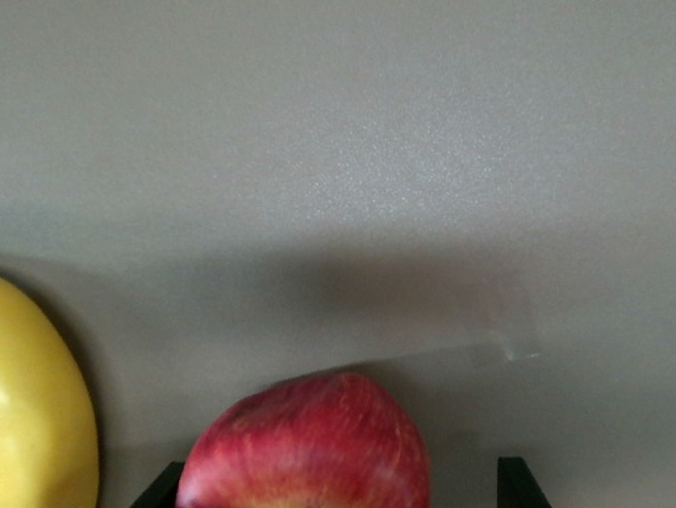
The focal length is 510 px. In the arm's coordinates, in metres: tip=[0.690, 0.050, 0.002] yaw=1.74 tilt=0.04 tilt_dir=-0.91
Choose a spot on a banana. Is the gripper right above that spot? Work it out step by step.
Banana: at (17, 419)
Where the gripper would land: (350, 470)
Error right in the picture ≈ -0.099 m
Error up in the picture ≈ 0.023 m
Picture right, in the arm's axes = (cos(yaw), sin(yaw)) = (cos(1.74), sin(1.74)) = (-0.168, 0.986)
Picture up, in the arm's axes = (-sin(yaw), cos(yaw)) = (-0.986, -0.168)
Move = error right × picture right + error up × picture up = -0.099 × (-0.168, 0.986) + 0.023 × (-0.986, -0.168) = (-0.006, -0.101) m
Target = tip + move = (0.690, 0.050) + (-0.006, -0.101) = (0.684, -0.051) m
Distance to move = √((-0.006)² + (-0.101)²) = 0.101 m
Lined up (within 0.02 m)? 0.101 ≥ 0.02, so no
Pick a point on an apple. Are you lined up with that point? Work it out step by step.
Apple: at (303, 483)
Where the gripper would land: (350, 470)
Error right in the picture ≈ -0.007 m
Error up in the picture ≈ 0.018 m (measured parallel to the ground, though from here the point appears below the landing spot)
Picture right, in the arm's axes = (cos(yaw), sin(yaw)) = (cos(1.74), sin(1.74)) = (-0.168, 0.986)
Picture up, in the arm's axes = (-sin(yaw), cos(yaw)) = (-0.986, -0.168)
Move = error right × picture right + error up × picture up = -0.007 × (-0.168, 0.986) + 0.018 × (-0.986, -0.168) = (-0.017, -0.010) m
Target = tip + move = (0.690, 0.050) + (-0.017, -0.010) = (0.673, 0.040) m
Distance to move = √((-0.017)² + (-0.010)²) = 0.01972 m
Lined up (within 0.02 m)? 0.01972 < 0.02, so yes
